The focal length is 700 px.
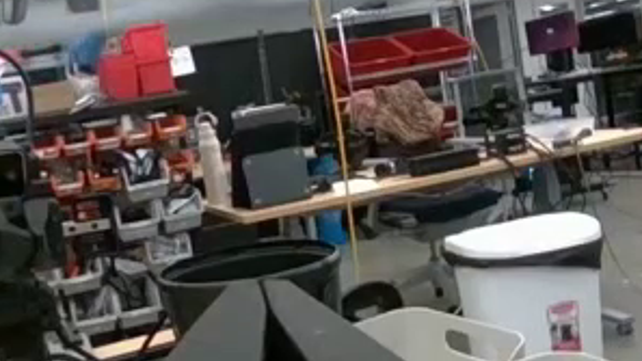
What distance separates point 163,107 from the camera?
239.9 centimetres

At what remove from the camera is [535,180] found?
3182 mm

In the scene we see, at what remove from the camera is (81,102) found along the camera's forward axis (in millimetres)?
2282

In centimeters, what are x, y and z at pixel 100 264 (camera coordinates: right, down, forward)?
(-76.9, 29.4, 233.4)

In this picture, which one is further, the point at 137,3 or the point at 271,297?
the point at 137,3

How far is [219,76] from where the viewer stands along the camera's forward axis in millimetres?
4879

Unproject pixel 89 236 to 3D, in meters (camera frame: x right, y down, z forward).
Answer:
(-0.803, 0.195, 2.318)

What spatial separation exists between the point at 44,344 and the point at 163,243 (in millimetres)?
1676

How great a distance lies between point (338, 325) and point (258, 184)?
2419mm

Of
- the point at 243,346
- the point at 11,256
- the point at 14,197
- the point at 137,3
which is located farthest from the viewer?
the point at 137,3

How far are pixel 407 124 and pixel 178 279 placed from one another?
3.028 metres

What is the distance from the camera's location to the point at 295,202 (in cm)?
255.2

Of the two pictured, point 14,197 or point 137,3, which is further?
point 137,3

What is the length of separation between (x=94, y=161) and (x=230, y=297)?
231.6cm

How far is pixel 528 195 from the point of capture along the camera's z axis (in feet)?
11.073

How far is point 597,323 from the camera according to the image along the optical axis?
2285mm

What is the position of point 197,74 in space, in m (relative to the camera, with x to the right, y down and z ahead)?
(-0.875, -0.743, 4.832)

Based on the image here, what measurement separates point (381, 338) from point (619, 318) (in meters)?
2.701

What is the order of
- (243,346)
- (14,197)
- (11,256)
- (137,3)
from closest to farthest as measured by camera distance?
(243,346), (11,256), (14,197), (137,3)

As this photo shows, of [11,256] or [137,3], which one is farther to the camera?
[137,3]

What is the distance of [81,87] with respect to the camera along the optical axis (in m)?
2.318

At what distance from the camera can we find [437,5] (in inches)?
211.04

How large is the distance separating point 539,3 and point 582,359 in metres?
5.433
